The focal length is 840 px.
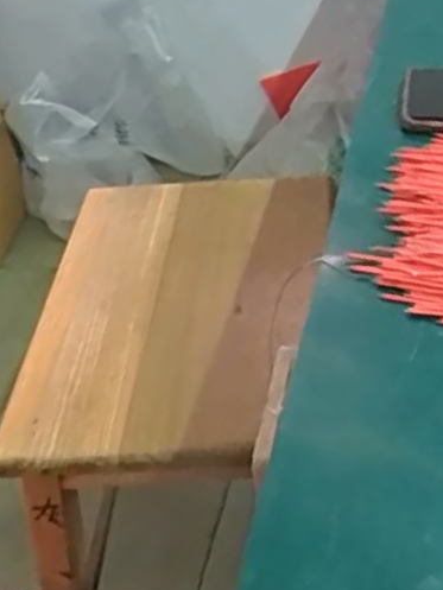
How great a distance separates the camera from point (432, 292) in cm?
42.2

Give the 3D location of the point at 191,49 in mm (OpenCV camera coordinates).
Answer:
(-50, -442, 1532)

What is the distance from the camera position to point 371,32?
51.05 inches

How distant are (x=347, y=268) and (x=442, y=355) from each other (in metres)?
0.08

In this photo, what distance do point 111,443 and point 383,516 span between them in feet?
1.17

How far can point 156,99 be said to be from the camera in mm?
1619

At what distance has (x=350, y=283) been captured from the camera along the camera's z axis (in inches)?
17.32

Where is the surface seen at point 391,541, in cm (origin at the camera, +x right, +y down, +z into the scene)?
(6.7, 9.8, 33.0)

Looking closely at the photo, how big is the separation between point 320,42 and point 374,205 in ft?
3.40

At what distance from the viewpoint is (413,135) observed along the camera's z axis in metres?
0.54

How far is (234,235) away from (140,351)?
16.7cm

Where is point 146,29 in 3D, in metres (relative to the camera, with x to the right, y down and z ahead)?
(-0.129, -0.473, 1.526)

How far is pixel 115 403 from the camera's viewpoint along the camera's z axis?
0.70 m

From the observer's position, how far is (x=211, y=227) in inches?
33.72

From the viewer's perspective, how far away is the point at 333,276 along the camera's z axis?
446 millimetres

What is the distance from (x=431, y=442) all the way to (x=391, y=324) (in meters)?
0.07

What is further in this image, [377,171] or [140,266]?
[140,266]

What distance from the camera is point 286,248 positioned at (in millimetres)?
803

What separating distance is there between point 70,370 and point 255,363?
0.537ft
